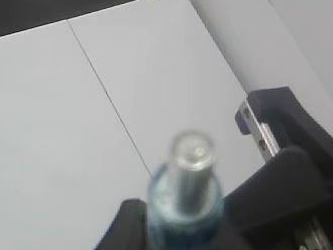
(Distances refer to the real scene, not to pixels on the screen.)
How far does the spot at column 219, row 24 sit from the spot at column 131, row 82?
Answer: 0.3 m.
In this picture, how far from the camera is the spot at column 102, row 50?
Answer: 1.3 m.
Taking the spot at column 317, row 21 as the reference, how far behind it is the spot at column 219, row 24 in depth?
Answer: 0.3 m.
